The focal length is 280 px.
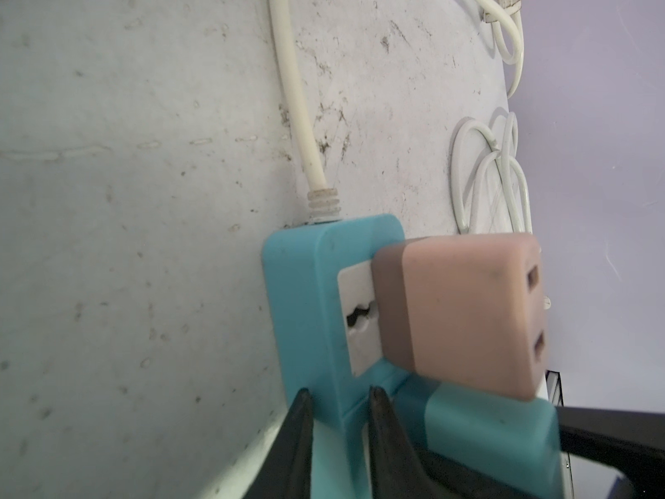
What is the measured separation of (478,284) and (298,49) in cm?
11.4

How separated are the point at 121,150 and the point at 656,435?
6.67 inches

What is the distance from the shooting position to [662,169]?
1.029 feet

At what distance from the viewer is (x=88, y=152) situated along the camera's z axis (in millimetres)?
74

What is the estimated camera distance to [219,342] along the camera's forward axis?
9.5 centimetres

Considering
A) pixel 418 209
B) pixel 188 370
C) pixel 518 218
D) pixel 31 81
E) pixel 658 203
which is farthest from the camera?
pixel 658 203

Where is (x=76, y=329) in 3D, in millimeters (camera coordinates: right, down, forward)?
(-63, 18, 72)

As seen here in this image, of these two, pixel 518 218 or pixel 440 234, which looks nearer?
pixel 440 234

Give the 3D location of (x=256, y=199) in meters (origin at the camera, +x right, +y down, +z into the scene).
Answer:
(-0.028, -0.017, 0.105)

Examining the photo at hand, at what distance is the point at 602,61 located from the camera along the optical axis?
318 mm

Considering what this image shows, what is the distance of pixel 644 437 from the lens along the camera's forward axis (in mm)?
79

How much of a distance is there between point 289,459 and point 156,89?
101 mm

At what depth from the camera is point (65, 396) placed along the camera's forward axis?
2.78 inches

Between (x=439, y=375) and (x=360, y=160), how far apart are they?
0.332 feet

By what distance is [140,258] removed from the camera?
0.081 meters

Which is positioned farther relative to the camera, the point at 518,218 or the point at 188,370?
the point at 518,218

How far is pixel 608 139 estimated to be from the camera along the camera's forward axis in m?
0.335

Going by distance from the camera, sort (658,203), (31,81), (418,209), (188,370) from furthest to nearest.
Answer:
(658,203)
(418,209)
(188,370)
(31,81)

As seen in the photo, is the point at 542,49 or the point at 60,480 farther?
the point at 542,49

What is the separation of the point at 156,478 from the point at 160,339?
0.036 metres

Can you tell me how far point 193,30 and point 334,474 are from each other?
0.144 metres

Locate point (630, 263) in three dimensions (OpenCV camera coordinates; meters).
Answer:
(0.397, 0.018, 0.358)

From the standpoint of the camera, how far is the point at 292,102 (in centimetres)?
11.4
